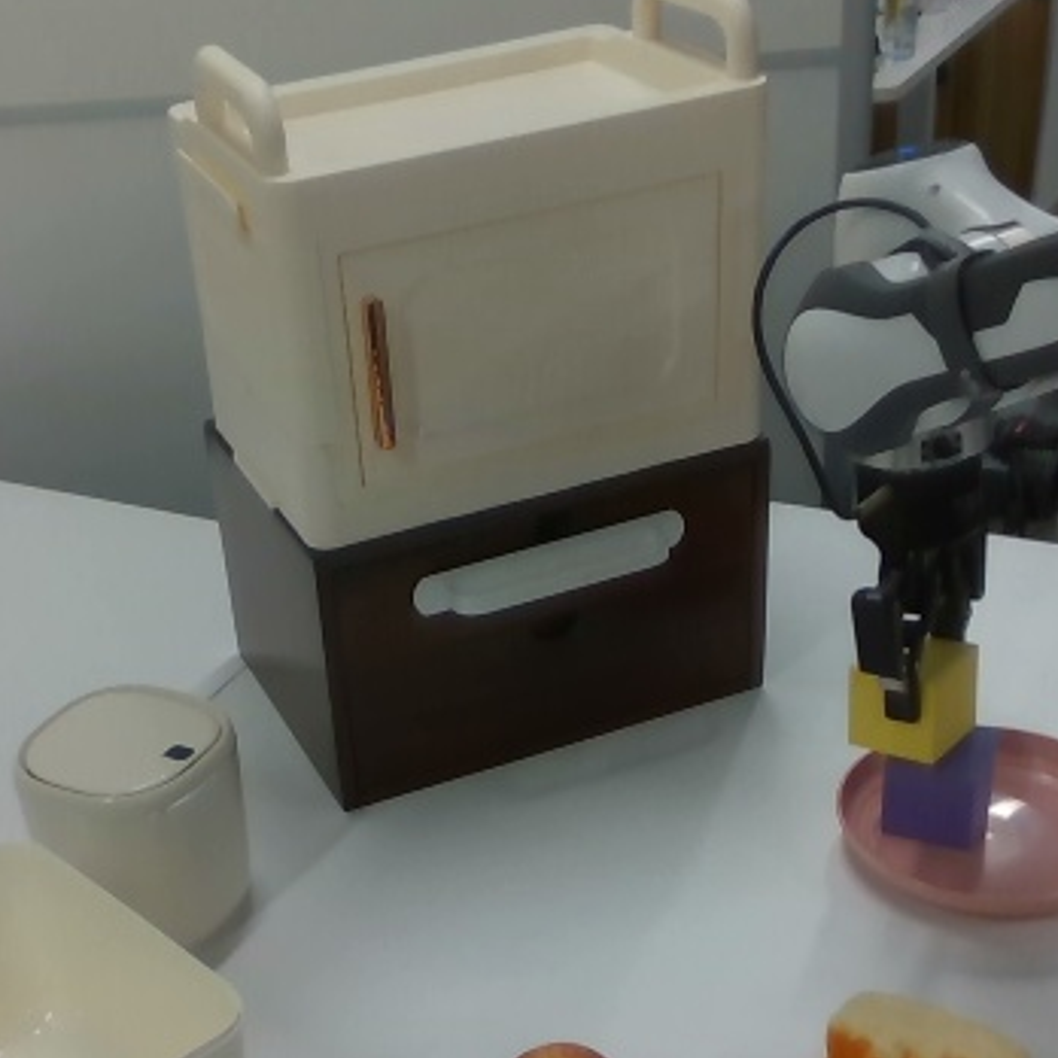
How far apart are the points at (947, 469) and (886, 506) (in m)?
0.04
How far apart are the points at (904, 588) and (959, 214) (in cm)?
23.6
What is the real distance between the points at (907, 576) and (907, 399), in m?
0.22
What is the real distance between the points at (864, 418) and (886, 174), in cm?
16.1
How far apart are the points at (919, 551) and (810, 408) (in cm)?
18.8
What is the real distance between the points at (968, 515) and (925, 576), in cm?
4.8
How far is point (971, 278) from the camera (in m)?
0.87
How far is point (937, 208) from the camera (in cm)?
102.0
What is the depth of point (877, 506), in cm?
113.3
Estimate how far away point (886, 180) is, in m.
1.03
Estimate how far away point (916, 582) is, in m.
1.15
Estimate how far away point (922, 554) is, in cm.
114.4
